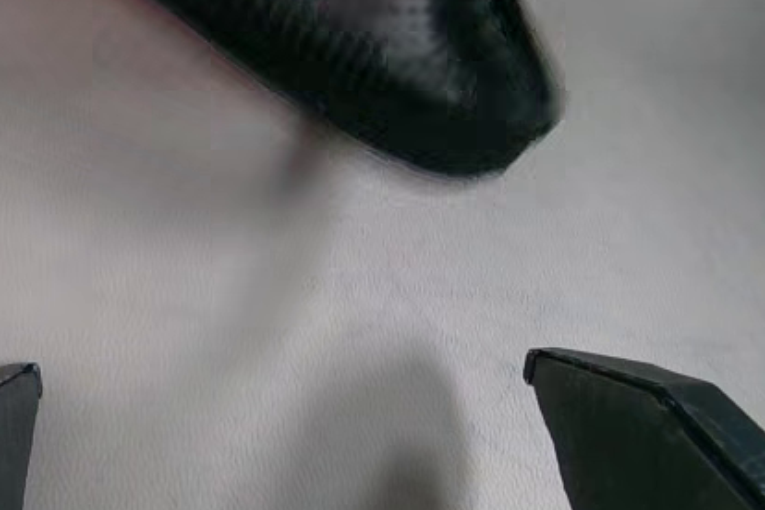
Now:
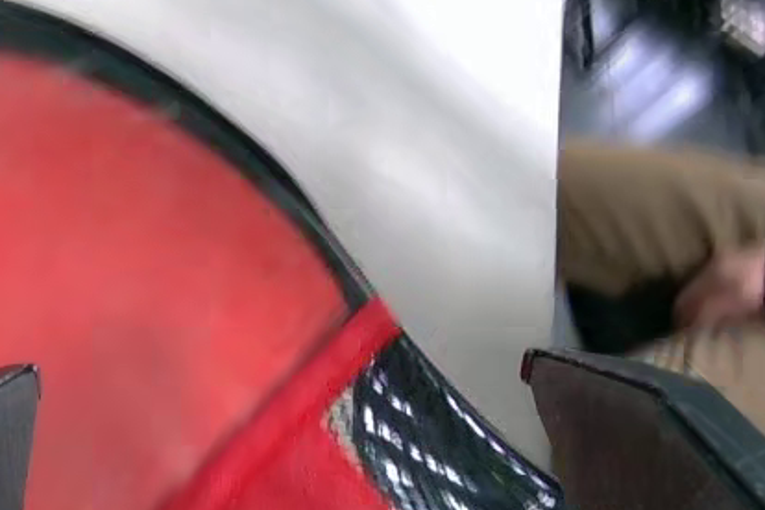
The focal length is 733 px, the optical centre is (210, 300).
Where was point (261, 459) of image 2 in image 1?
moved
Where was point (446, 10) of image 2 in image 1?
out of view
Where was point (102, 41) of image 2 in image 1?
out of view
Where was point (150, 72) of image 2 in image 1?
out of view
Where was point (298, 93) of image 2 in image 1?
out of view
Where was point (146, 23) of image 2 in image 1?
out of view
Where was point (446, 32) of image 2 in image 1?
out of view
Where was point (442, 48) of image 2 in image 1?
out of view
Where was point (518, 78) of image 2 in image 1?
out of view
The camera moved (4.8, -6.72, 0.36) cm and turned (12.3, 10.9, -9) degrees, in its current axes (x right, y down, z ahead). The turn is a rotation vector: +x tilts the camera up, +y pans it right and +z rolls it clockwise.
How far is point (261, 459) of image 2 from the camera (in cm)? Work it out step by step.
Same point in image 1: it moved, so can't triangulate
Depth ≈ 15.4 cm
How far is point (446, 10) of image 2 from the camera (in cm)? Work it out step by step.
Same point in image 1: out of view, so can't triangulate
Depth ≈ 40.2 cm
